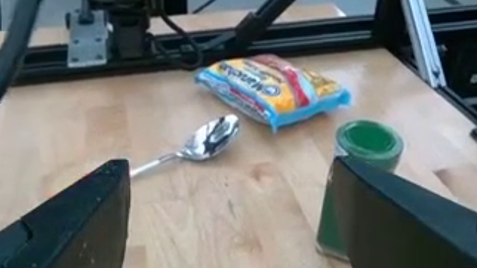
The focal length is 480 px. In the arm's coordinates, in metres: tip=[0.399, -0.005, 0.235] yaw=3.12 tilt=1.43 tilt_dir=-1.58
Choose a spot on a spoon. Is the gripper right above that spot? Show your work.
Spoon: pixel (214, 136)
Where the gripper would land: below the image
Error right in the image ≈ 0.010 m
Error up in the image ≈ 0.313 m
Image right, in the arm's axes = (cos(yaw), sin(yaw)) = (cos(3.12), sin(3.12)) = (-1.000, 0.022)
Image up, in the arm's axes = (-sin(yaw), cos(yaw)) = (-0.022, -1.000)
Move = error right × image right + error up × image up = 0.010 × (-1.000, 0.022) + 0.313 × (-0.022, -1.000) = (-0.017, -0.313) m
New position = tip + move = (0.399, -0.005) + (-0.017, -0.313) = (0.382, -0.318) m
Length of the move = √((-0.017)² + (-0.313)²) = 0.313 m
Lined up (within 0.02 m)? 0.313 ≥ 0.02, so no
